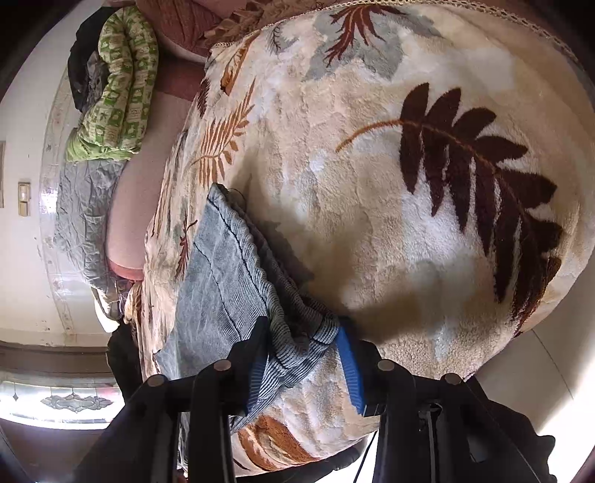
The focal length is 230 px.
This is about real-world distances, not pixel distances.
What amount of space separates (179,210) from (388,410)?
1.258 ft

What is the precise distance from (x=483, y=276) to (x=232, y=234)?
0.519 ft

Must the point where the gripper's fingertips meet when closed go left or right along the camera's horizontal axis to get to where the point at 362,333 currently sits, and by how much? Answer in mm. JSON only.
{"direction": "right", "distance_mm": 29}

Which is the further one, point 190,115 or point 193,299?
point 190,115

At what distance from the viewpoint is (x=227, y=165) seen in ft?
0.742

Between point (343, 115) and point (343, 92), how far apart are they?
20mm

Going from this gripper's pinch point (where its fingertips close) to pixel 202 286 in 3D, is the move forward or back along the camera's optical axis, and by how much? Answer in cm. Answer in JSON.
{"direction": "forward", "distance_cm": 8.0}

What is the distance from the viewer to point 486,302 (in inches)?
2.69

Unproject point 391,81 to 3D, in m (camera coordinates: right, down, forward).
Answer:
(0.049, -0.098, 0.088)

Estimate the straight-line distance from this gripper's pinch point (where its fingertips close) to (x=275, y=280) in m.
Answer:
0.030

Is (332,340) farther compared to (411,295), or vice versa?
(332,340)

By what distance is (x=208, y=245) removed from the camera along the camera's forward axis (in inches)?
7.73

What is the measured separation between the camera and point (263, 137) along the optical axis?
174 millimetres

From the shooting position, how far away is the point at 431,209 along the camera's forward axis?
81 millimetres

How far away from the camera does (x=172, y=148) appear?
0.505 meters

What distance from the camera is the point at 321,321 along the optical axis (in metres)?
0.110

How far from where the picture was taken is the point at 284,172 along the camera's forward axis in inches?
5.79

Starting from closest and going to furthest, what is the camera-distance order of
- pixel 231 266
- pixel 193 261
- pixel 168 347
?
pixel 231 266, pixel 193 261, pixel 168 347

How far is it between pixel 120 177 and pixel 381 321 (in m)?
0.759

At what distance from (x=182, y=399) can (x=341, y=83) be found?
18.4 cm

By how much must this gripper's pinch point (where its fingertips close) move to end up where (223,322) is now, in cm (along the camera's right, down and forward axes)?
(-6.3, 1.2, 4.4)

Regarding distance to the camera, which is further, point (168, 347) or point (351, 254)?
point (168, 347)

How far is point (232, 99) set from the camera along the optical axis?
0.246 m

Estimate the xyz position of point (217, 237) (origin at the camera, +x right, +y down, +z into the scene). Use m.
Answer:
(-0.070, -0.021, 0.184)

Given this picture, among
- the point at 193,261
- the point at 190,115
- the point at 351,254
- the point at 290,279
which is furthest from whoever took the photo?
the point at 190,115

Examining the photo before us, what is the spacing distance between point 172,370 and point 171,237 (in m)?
0.241

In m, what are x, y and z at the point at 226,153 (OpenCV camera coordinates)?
(-0.085, -0.124, 0.231)
